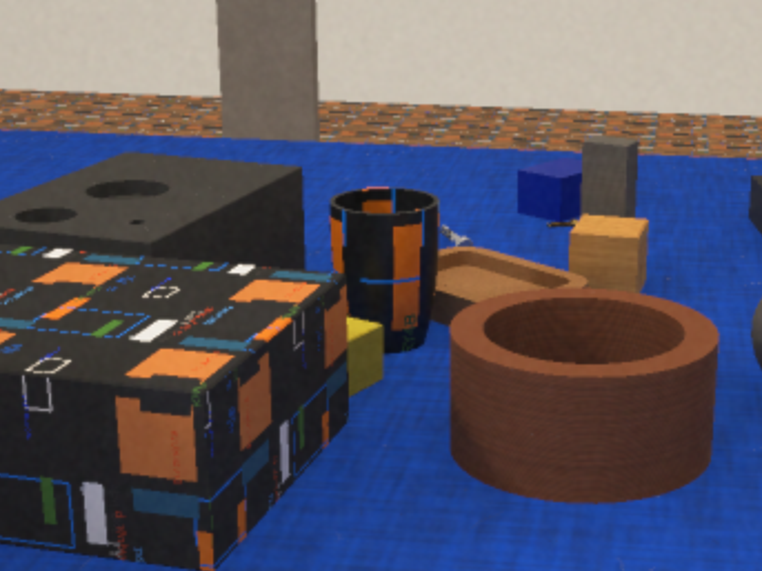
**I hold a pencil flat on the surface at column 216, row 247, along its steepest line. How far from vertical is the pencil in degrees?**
0 degrees.

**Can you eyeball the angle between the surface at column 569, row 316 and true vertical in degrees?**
0 degrees.

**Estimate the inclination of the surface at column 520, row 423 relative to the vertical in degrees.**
0 degrees.

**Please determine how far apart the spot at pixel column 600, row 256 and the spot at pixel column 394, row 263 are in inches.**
5 inches.

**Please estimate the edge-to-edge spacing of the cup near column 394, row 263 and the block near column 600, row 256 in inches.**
3 inches.

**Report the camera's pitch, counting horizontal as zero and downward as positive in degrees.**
18 degrees.

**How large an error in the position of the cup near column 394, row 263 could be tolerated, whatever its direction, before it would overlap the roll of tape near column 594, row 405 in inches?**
3 inches.

